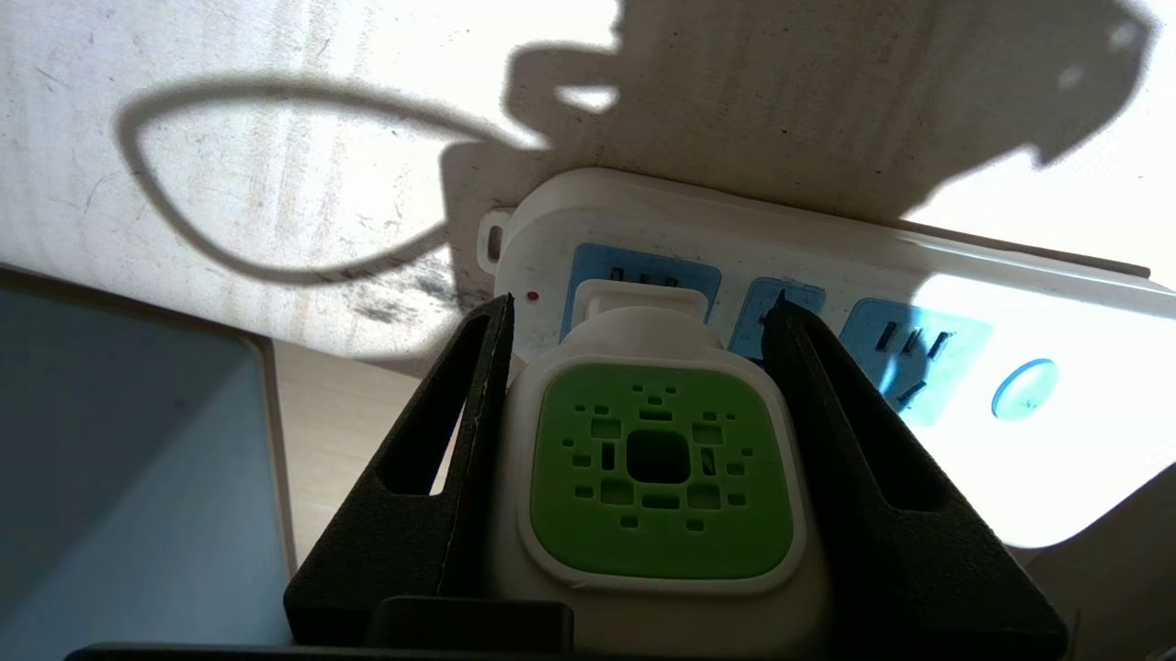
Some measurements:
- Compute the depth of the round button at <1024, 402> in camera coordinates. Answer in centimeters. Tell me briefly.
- 15.9 centimetres from the camera.
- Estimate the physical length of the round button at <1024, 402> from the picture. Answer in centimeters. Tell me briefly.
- Around 2.0 centimetres, longest side.
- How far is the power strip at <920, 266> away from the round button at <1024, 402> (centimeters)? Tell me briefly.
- Estimated: 5.2 centimetres.
